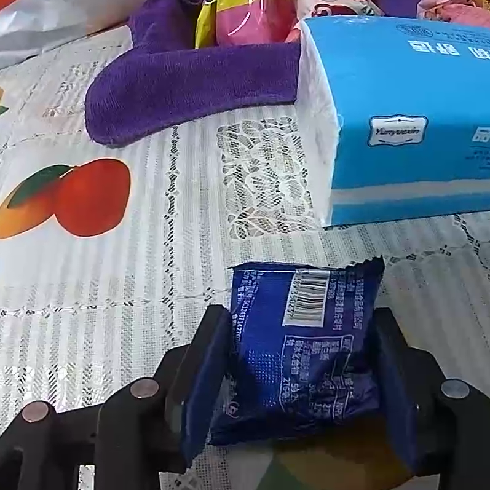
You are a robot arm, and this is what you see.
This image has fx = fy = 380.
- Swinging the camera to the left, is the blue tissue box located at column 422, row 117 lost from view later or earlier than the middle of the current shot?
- earlier
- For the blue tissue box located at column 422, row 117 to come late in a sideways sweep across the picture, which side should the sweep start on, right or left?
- left
